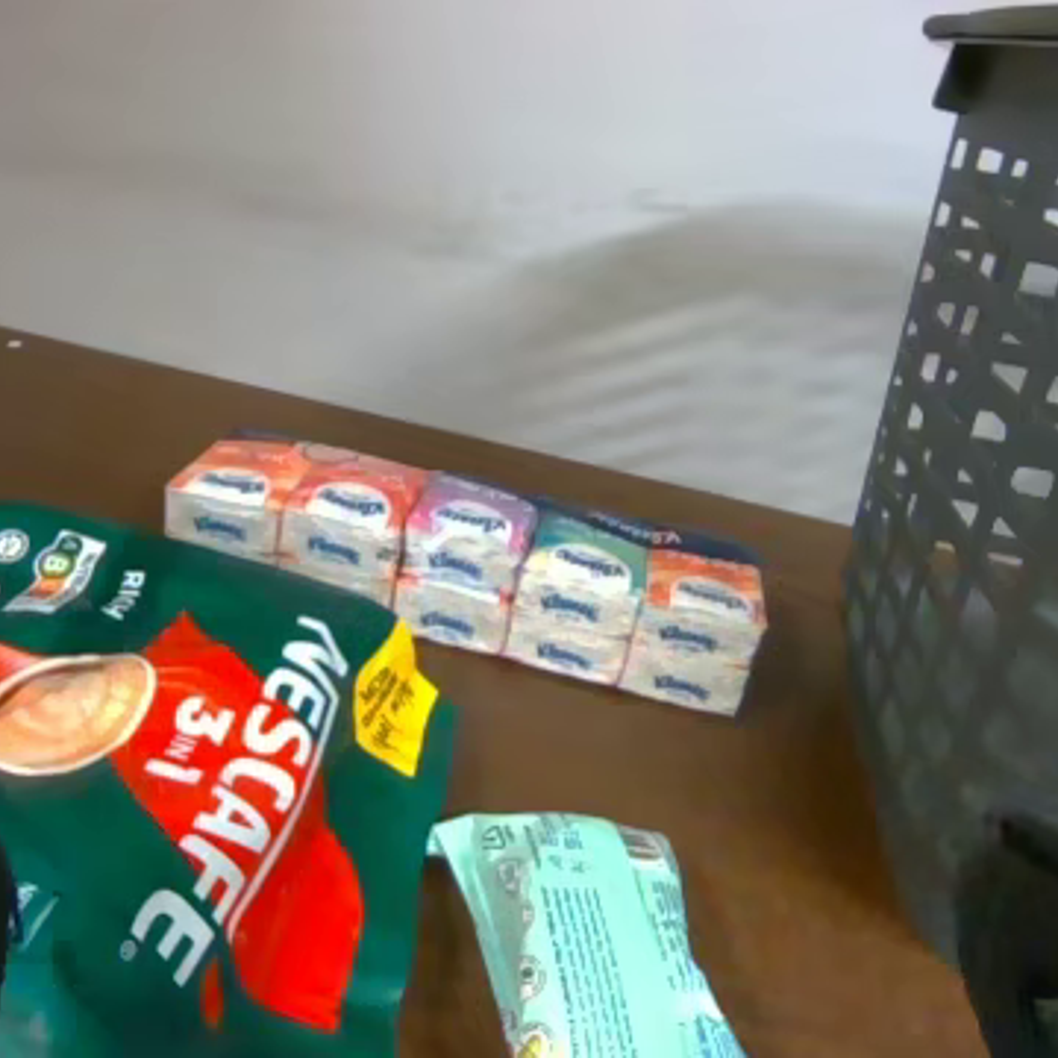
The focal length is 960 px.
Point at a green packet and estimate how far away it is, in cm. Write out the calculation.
Pixel: (568, 880)
Endpoints: (488, 975), (682, 907)
Size in pixels = √((682 - 488)² + (975 - 907)²) = 206 px
Real size ≈ 6.0 cm
Distance from the camera = focal length · real size / size in pixels = 960 · 6.0 / 206 = 28.0 cm
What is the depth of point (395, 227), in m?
0.59
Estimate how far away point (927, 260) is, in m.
0.37
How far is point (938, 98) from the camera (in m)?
0.36
